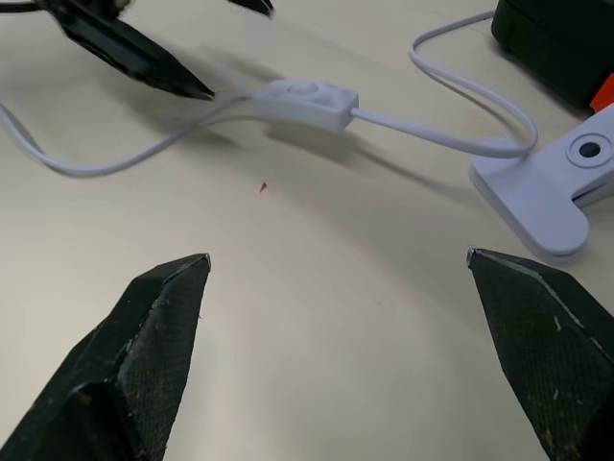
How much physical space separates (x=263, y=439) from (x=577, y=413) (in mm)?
101

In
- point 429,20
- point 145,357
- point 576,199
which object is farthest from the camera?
point 429,20

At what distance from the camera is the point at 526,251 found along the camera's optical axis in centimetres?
18.6

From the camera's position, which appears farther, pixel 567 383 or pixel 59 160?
pixel 59 160

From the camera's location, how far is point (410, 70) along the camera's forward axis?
0.876 ft

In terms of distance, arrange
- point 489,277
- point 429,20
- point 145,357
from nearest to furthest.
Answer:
point 145,357 < point 489,277 < point 429,20

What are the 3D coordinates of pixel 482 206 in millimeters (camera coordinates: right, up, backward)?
(96, 12, -201)

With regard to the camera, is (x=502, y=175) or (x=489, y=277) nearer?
(x=489, y=277)

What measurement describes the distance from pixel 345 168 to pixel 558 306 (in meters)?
0.16

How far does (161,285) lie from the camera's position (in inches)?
2.89

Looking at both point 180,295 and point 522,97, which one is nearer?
point 180,295

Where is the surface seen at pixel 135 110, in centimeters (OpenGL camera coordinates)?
(-10.6, 7.6, -24.0)

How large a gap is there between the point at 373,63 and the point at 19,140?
0.24 meters

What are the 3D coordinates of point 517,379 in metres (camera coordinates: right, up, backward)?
(0.045, -0.031, -0.079)

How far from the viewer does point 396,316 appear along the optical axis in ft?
0.53

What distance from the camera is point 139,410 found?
0.201ft

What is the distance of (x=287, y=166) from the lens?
0.22 meters

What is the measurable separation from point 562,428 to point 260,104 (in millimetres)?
199

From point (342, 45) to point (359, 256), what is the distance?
0.18m

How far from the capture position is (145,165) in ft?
0.71

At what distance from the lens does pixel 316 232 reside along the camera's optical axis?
19.2 cm

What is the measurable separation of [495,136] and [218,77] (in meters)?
0.18

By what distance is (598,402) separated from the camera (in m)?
0.06
